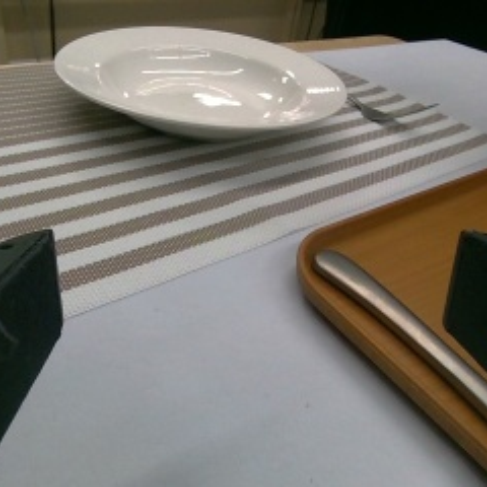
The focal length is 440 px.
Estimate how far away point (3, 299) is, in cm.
7.0
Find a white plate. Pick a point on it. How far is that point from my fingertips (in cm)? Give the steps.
Where the fingertips would meet: at (246, 251), depth ≈ 11.2 cm
White plate: at (212, 86), depth ≈ 37.8 cm
Ahead = object depth - fingertip depth = 37.8 - 11.2 = 26.6 cm
Right of the fingertips ≈ -0.5 cm
Down from the fingertips ≈ -13.7 cm
Straight-line distance = sqrt(ahead^2 + right^2 + down^2) = sqrt(26.6^2 + (-0.5)^2 + (-13.7)^2) = 29.9 cm
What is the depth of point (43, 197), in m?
0.237
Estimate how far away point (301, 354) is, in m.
0.175
